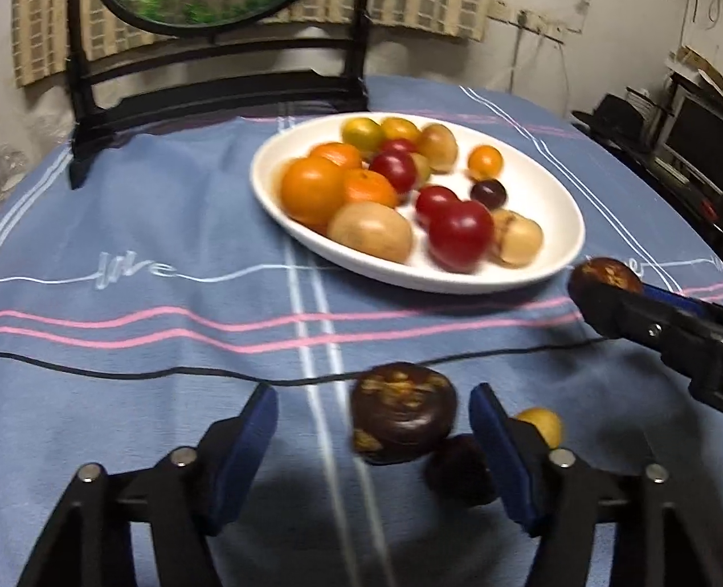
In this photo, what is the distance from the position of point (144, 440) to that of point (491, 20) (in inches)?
50.13

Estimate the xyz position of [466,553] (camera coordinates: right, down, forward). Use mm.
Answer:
(41, 105, 108)

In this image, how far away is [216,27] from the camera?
27.9 centimetres

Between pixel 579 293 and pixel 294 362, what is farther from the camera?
pixel 294 362

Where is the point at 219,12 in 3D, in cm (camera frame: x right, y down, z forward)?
(-15.8, -30.7, 26.7)

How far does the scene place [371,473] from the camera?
0.432 ft

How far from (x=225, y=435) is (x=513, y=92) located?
4.277 ft

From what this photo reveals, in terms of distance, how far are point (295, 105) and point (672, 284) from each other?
49.1cm

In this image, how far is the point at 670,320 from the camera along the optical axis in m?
0.09

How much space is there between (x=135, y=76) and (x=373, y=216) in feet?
3.55

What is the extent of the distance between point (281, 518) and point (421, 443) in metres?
0.06

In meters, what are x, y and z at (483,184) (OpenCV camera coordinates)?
(0.093, -0.084, 0.248)

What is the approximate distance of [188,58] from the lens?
0.29m

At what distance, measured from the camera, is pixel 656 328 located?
9.4cm

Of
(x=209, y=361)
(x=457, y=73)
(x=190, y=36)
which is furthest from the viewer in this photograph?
(x=457, y=73)

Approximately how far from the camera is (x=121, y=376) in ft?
0.47

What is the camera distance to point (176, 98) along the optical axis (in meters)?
0.32

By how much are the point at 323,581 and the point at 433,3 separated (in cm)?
104.3

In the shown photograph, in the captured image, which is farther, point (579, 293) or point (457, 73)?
point (457, 73)

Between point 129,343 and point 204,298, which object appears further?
point 204,298

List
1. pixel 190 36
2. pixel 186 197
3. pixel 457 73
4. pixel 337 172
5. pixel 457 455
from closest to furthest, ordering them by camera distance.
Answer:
1. pixel 457 455
2. pixel 337 172
3. pixel 186 197
4. pixel 190 36
5. pixel 457 73

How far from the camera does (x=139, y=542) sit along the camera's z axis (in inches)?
3.67

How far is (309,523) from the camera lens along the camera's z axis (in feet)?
0.38
